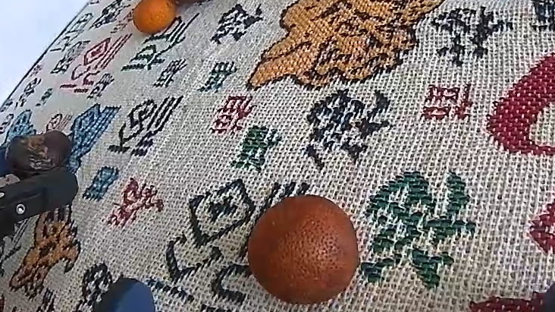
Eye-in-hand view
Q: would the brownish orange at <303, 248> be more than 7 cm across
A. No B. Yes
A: A
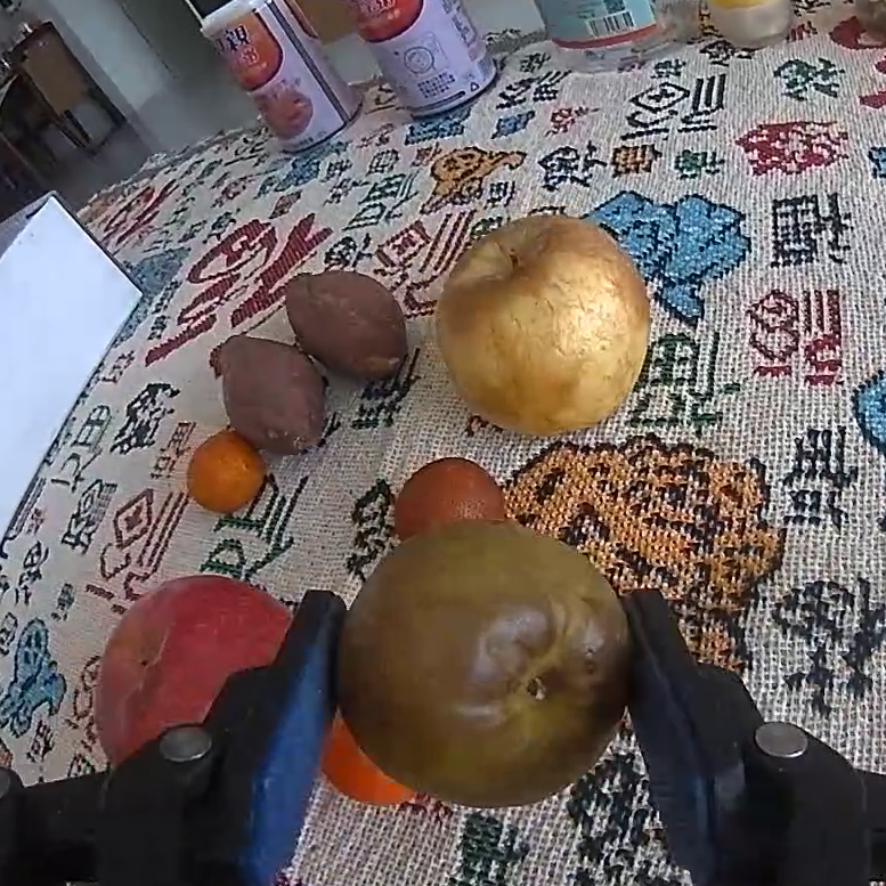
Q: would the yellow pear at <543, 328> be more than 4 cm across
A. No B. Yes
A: B
